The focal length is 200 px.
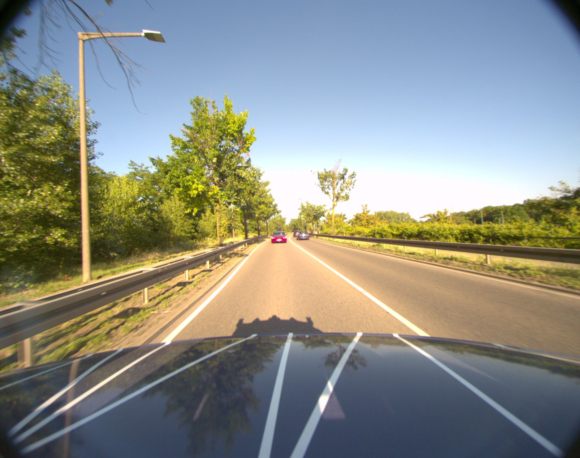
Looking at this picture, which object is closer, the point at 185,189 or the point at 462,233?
the point at 185,189

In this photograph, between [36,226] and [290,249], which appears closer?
[36,226]

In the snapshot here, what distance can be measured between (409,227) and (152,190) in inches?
1286

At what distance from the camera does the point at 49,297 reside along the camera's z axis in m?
5.63

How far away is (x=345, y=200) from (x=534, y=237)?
16.7 meters

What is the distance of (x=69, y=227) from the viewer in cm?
846

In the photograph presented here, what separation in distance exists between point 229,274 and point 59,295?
4.78 meters

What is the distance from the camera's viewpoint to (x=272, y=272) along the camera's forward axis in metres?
7.97

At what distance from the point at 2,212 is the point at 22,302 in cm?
270

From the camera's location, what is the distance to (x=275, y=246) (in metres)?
20.8

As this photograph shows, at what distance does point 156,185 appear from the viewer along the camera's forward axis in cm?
3591

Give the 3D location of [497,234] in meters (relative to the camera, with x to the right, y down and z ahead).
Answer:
(10.02, 0.15, 9.91)

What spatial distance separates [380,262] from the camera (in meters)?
9.41

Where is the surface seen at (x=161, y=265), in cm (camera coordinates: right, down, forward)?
(-688, 179, 1079)

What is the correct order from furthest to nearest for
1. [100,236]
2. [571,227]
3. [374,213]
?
[374,213] > [100,236] > [571,227]

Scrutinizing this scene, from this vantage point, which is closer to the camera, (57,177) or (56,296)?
(56,296)

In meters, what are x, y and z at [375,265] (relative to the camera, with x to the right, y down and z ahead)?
(3.57, 1.46, 8.66)

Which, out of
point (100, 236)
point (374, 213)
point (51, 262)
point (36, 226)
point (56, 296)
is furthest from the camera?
point (374, 213)

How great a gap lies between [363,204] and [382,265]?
79.0 feet

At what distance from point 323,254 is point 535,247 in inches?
364

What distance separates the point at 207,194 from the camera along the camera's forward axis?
12475 millimetres

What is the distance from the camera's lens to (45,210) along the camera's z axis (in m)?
6.90

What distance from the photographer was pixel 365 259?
10262mm
